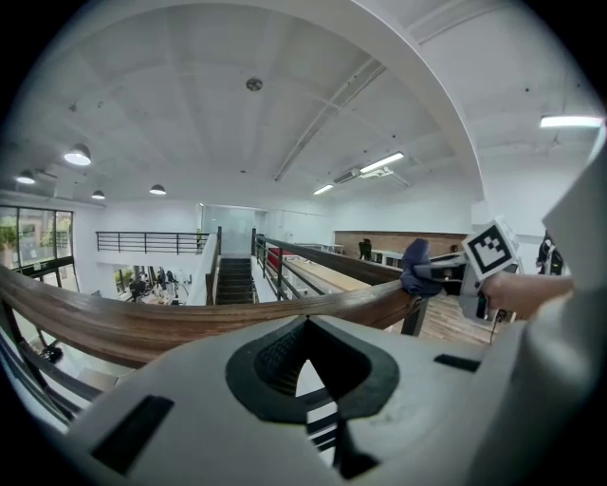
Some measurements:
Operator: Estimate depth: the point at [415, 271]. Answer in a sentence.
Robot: The range from the camera to the point at [415, 271] is 0.26 m.
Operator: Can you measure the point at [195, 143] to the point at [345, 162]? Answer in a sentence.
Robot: The segment joining the point at [195, 143] and the point at [345, 162] has a length of 4.69 m.
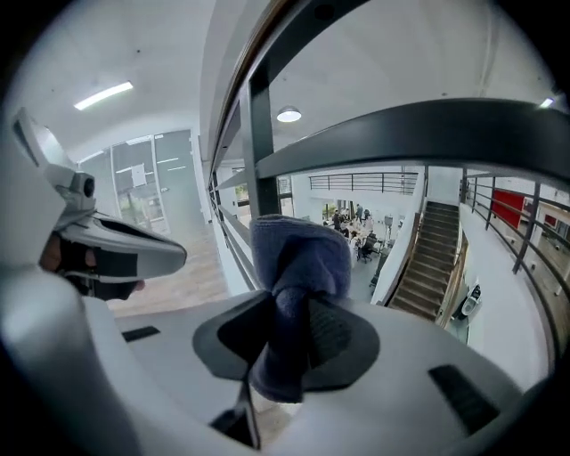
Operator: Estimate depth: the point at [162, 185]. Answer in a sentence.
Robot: The range from the camera to the point at [162, 185] is 2.48 m.
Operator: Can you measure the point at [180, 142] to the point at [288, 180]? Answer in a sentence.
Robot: The segment joining the point at [180, 142] and the point at [288, 180] has a length of 6.76 m.
